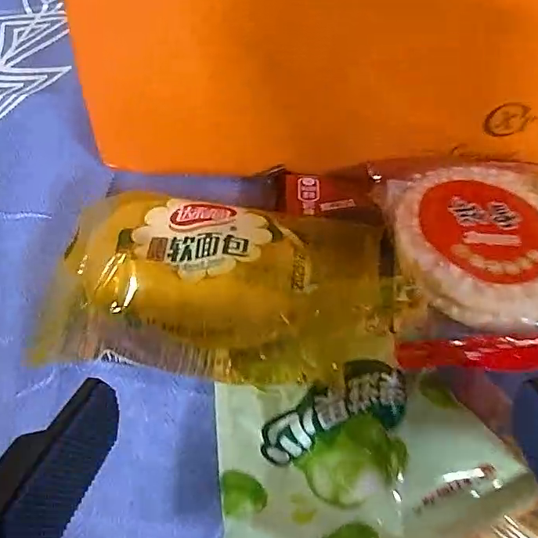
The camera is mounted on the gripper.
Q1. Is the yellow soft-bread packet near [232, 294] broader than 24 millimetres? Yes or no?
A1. Yes

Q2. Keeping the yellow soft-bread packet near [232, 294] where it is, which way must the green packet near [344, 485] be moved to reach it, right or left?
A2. left

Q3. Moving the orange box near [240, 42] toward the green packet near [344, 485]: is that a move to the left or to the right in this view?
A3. right

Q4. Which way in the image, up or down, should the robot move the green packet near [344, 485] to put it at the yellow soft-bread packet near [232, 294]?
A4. up

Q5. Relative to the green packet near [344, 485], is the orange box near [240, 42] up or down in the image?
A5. up

